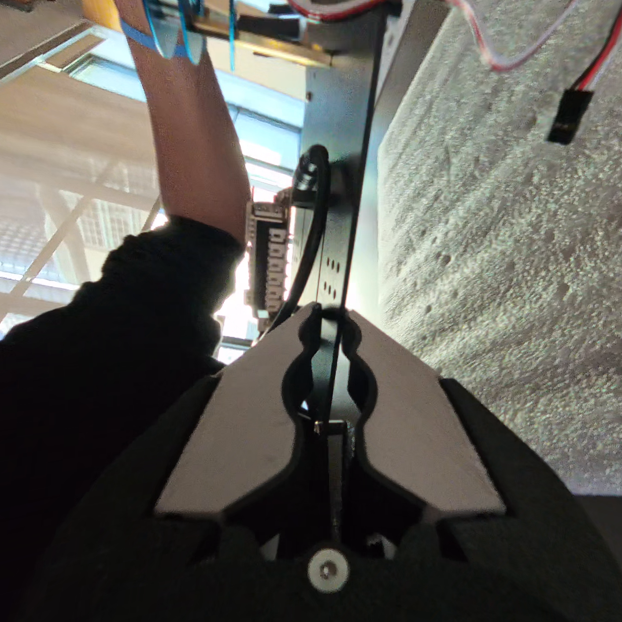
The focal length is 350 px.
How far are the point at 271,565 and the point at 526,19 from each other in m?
0.216

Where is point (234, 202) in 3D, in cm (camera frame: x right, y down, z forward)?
(-7.3, -10.2, 36.7)

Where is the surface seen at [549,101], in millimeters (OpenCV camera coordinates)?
(89, -75, 133)

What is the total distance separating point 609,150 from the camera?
4.10 inches

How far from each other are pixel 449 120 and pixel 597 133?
0.362 feet

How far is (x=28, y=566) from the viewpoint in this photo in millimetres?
213

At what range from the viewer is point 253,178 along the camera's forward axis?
3.887 meters

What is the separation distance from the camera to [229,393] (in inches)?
3.52

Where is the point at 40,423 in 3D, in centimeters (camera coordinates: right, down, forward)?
(-18.9, 8.2, 25.6)

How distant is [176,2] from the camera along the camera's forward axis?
0.457 ft

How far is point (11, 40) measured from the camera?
3.332 m

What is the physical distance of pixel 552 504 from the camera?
0.058 meters

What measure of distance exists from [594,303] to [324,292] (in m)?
0.089

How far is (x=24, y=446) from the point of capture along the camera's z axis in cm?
24.6

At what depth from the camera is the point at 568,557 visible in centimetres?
5.0

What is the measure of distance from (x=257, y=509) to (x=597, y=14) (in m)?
0.180
